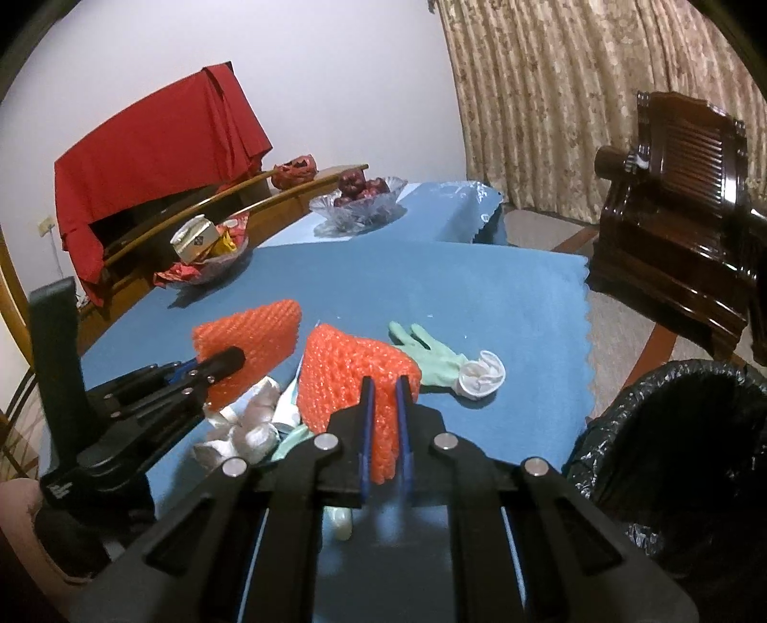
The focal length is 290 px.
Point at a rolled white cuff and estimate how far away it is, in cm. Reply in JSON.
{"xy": [482, 381], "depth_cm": 23.7}
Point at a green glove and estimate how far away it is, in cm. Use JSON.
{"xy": [432, 357], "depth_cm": 27.1}
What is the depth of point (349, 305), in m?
0.439
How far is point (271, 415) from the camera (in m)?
0.256
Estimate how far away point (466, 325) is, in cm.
34.5
